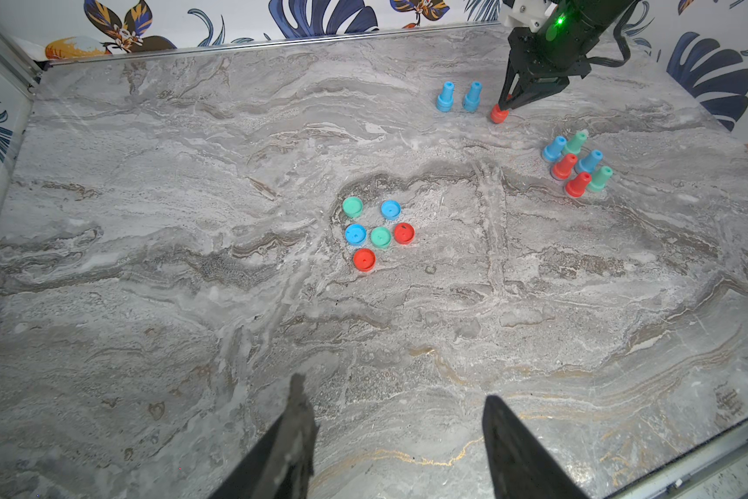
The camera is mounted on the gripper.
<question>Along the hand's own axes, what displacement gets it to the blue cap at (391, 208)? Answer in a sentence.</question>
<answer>In the end effector's own frame, reaching the blue cap at (391, 208) takes a move of 0.8 cm left, 4.5 cm down and 30.6 cm forward.</answer>
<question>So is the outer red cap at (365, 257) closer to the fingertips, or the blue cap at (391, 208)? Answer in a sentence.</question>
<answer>Given the outer red cap at (365, 257) and the blue cap at (391, 208), the closer one to the gripper is the outer red cap.</answer>
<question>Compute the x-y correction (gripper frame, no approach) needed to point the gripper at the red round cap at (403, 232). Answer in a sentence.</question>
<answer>The in-plane displacement from the gripper axis to the red round cap at (403, 232) amounts to 0.6 cm right and 6.6 cm down.</answer>
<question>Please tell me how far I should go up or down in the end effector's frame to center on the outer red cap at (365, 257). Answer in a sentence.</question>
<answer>For the arm to point straight at the outer red cap at (365, 257), its up/down shift in the end effector's frame is 8.3 cm down.</answer>
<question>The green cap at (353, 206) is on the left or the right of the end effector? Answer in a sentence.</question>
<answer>To bring the tool in line with the green cap at (353, 206), nudge it left.</answer>
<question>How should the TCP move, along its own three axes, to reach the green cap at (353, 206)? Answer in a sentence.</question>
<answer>The hand-frame displacement from the fingertips to the green cap at (353, 206) is 5.8 cm left, 4.2 cm down and 30.6 cm forward.</answer>
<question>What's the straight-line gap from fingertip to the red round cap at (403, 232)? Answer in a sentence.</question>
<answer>The red round cap at (403, 232) is located 28.9 cm from the end effector's fingertips.</answer>
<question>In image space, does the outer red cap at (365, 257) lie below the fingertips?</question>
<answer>No.</answer>
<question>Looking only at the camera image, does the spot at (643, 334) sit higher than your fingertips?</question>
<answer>Yes.</answer>
